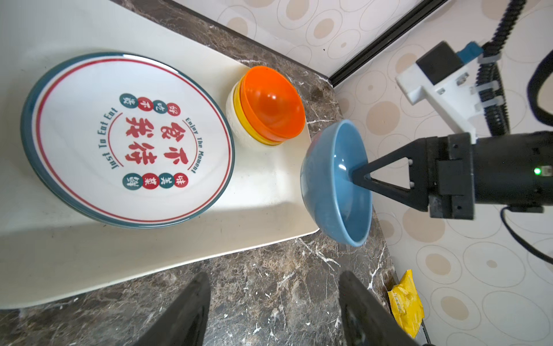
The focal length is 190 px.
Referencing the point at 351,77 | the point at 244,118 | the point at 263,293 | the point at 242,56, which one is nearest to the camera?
the point at 244,118

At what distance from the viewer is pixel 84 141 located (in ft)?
0.638

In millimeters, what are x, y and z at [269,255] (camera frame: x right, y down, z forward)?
(-8, 128, 322)

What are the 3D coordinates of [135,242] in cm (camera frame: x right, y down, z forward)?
(-15.3, 7.2, 21.4)

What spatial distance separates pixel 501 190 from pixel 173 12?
498 millimetres

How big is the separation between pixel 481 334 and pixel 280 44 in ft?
2.981

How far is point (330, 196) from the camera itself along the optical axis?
0.155m

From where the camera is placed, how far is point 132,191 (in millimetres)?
209

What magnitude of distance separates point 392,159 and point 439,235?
529mm

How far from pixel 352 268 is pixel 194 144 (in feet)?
1.395

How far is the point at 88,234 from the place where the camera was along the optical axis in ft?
0.630

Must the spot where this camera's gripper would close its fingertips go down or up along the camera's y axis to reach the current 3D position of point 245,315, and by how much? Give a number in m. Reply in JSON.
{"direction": "down", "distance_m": 0.132}

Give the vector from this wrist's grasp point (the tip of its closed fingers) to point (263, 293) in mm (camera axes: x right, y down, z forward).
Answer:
(-17, 120, 200)

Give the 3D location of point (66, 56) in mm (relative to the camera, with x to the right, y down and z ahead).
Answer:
(-228, -120, 213)

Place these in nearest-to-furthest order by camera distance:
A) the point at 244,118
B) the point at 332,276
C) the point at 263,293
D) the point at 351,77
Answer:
the point at 244,118 < the point at 263,293 < the point at 332,276 < the point at 351,77

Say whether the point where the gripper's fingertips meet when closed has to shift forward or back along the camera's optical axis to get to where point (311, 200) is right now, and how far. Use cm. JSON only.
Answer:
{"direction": "forward", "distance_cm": 7.8}

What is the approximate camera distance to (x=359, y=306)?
0.242 ft

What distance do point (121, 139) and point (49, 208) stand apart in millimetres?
85

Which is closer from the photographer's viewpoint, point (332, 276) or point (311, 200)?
point (311, 200)

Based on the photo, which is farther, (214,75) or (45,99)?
(214,75)

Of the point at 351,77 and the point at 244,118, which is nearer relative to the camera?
the point at 244,118

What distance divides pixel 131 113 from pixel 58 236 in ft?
0.446

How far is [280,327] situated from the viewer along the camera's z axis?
0.295 m

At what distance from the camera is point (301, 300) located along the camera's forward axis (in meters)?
0.335

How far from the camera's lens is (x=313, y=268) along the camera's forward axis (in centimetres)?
37.5

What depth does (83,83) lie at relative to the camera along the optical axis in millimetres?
203

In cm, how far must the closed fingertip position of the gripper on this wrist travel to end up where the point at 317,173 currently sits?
9.4
